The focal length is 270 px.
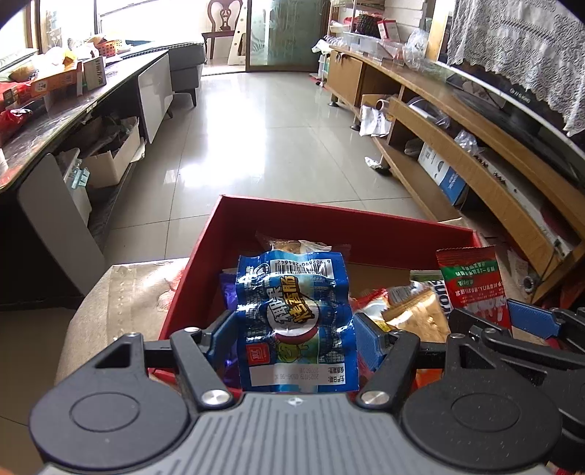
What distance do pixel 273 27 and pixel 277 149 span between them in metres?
1.832

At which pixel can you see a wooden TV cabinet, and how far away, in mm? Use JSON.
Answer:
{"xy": [457, 146], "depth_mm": 514}

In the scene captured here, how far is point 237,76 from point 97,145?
69.11 inches

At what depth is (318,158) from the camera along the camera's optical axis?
39.26 inches

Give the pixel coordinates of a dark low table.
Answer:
[55, 120]

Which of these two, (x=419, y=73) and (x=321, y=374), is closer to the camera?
(x=321, y=374)

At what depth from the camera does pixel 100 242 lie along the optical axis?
0.475 m

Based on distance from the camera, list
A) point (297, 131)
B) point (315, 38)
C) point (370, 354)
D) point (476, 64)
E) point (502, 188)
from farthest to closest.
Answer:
point (315, 38) > point (297, 131) > point (476, 64) > point (502, 188) > point (370, 354)

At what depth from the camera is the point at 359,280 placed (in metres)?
0.284

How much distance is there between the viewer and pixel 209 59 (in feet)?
7.808

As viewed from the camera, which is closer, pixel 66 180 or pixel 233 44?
pixel 66 180

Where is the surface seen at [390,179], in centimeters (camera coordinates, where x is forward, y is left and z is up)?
(93.2, -35.1, 27.3)

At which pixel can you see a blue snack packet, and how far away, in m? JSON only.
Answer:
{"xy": [294, 314], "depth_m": 0.142}

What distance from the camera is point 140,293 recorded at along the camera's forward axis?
25.4 centimetres

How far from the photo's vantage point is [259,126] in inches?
45.90

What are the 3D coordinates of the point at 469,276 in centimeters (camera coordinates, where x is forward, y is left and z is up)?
(15.4, -11.6, -1.5)

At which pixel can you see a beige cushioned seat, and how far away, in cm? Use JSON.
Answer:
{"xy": [121, 303], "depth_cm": 24.3}

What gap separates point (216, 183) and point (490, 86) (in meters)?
0.925

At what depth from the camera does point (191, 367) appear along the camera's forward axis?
74 millimetres

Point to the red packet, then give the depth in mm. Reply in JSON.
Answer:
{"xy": [472, 281], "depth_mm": 152}

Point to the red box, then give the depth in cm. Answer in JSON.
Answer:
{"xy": [340, 219], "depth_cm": 26.3}

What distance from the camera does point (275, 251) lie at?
0.534ft

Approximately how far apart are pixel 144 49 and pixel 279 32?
1425 mm
